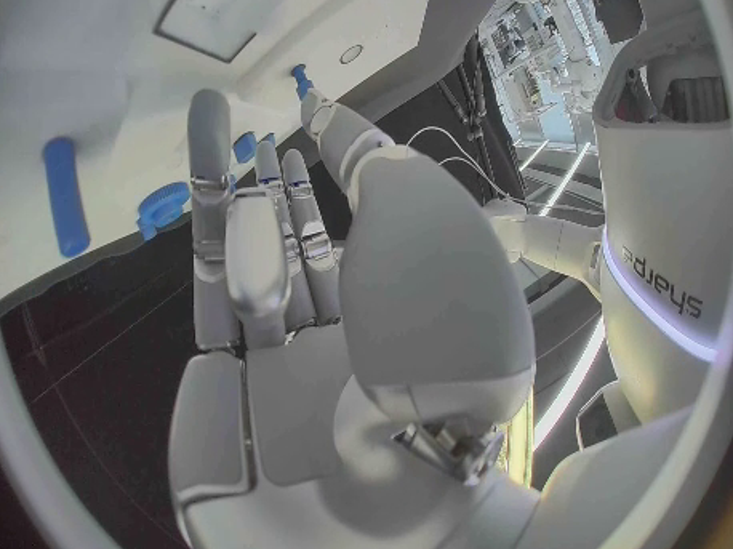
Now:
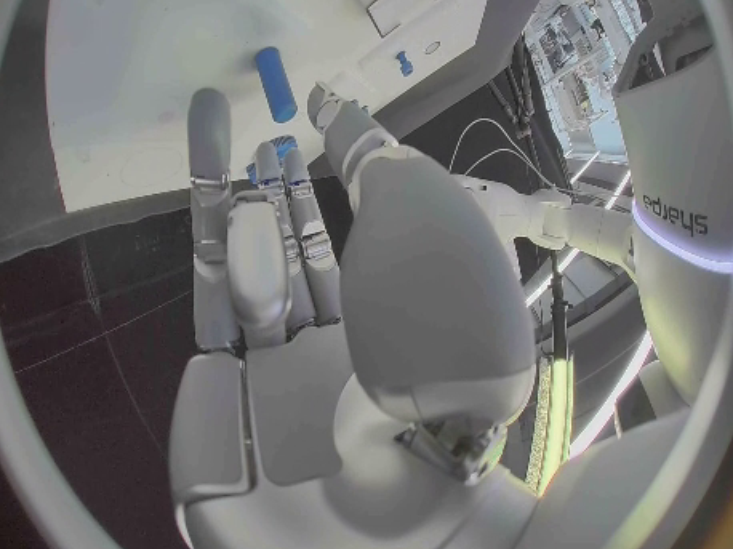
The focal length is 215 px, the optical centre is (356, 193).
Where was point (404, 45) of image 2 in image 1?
[301, 57]
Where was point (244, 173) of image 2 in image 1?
[140, 223]
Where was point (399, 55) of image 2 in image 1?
[294, 70]
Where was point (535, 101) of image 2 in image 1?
[487, 98]
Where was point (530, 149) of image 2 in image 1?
[482, 153]
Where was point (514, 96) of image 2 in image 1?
[466, 96]
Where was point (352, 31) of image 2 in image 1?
[196, 56]
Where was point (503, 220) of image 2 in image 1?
hidden
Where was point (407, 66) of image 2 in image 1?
[305, 87]
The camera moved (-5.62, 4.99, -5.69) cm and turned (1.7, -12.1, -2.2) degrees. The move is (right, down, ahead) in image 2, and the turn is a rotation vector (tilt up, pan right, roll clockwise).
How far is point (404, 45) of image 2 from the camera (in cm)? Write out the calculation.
Same point in image 1: (301, 57)
Lens distortion: too large to triangulate
Depth ≈ 20.1 cm
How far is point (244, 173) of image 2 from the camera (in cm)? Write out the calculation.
Same point in image 1: (140, 223)
Lens distortion: too large to triangulate
Depth ≈ 29.3 cm
